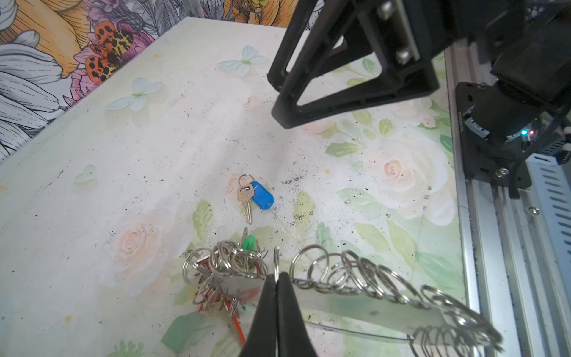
the depth at the blue tag located at x=262, y=196? About 27.5 centimeters
the depth at pixel x=269, y=245? About 24.7 centimeters
the depth at pixel x=312, y=208? About 26.9 centimeters
the depth at pixel x=370, y=122? About 34.3 centimeters
the depth at pixel x=238, y=126? About 35.8 centimeters
the depth at pixel x=219, y=219? About 27.0 centimeters
What's the spatial distance between pixel x=173, y=259 and the blue tag located at x=262, y=196? About 13.0 centimeters
